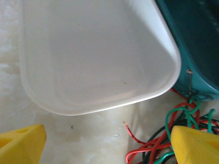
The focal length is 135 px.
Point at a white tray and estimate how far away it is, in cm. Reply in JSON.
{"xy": [96, 51], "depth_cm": 21.3}
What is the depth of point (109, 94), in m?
0.19
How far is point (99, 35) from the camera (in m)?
0.22
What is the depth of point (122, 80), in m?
0.20
